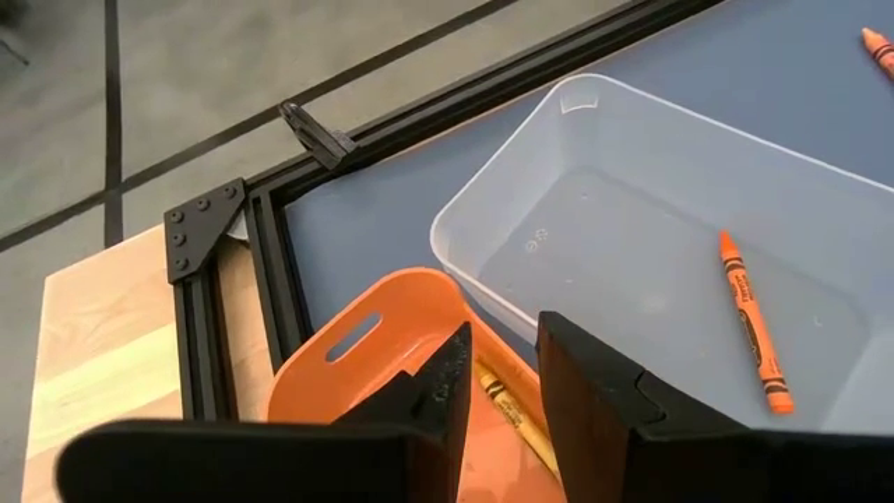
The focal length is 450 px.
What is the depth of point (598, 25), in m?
0.323
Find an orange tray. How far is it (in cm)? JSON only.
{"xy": [414, 299], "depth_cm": 22.4}
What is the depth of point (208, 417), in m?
0.246
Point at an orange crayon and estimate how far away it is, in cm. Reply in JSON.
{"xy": [780, 400], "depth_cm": 20.1}
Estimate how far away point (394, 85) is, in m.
1.559
